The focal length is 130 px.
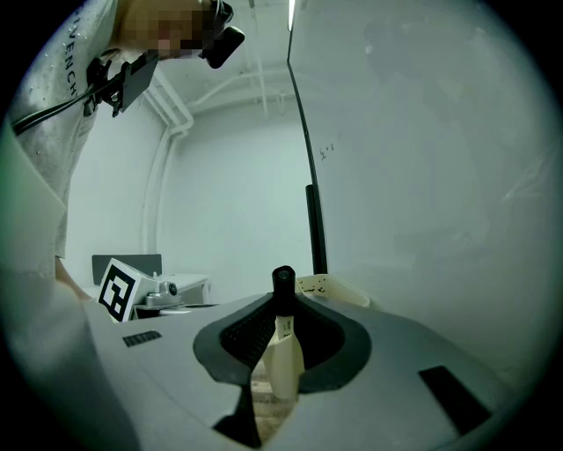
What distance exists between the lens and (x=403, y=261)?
7.2 centimetres

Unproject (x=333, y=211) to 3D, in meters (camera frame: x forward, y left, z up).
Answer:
(0.178, -0.072, 0.017)

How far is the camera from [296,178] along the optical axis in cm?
166.4

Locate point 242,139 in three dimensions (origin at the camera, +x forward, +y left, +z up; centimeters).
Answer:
(175.3, 60.1, 126.4)

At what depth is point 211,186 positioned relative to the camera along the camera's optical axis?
5.446 feet

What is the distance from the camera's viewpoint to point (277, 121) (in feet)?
5.881

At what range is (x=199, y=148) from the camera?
1748 millimetres

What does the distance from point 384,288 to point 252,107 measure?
2796mm

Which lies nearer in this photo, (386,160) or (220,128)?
(386,160)

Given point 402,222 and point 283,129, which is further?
point 283,129

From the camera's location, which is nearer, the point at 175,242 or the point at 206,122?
the point at 175,242

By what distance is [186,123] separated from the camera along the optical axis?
1419mm

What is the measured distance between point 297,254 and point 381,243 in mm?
1515

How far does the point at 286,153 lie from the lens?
1710 millimetres

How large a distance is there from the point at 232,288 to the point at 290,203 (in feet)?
4.255

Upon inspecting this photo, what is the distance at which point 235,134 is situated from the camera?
1.771m

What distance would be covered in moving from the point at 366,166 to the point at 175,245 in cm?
217.8

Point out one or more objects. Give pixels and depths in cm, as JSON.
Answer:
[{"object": "black cap", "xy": [283, 284], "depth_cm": 9.4}]
